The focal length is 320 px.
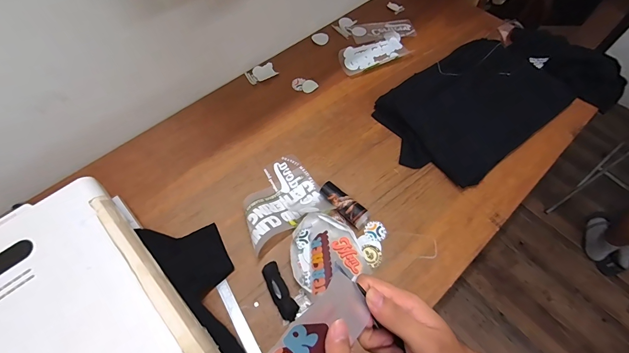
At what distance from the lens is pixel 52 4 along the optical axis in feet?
2.322

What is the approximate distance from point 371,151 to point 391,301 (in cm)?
69.8

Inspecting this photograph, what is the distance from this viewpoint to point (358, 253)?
743mm

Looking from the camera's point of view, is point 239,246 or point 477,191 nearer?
point 239,246

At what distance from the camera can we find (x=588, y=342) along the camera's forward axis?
56.04 inches

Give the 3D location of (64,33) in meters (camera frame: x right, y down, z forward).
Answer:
(-0.594, -0.339, 0.749)

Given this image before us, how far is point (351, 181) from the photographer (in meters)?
0.887

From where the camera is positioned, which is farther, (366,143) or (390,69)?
(390,69)

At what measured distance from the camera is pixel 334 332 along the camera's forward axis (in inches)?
9.76

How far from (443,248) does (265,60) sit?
85.9cm

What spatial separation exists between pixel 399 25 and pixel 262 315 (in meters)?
1.106

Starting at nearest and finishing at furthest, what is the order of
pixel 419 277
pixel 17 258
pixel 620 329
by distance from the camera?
pixel 17 258, pixel 419 277, pixel 620 329

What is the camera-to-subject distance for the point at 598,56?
107.8cm

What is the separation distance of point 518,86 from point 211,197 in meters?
1.022

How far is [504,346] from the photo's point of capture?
139.4 centimetres

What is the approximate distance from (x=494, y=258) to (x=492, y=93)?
92.0cm

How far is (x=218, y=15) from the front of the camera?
3.258 ft

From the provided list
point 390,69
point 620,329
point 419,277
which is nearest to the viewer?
point 419,277

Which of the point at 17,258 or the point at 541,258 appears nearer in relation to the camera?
the point at 17,258

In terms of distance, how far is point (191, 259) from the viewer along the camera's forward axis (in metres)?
0.696

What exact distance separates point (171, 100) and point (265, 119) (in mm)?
299

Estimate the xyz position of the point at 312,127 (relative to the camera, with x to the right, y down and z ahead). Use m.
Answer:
(-0.007, -0.150, 0.970)

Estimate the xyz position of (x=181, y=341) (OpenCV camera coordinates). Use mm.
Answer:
(-226, 280, 538)
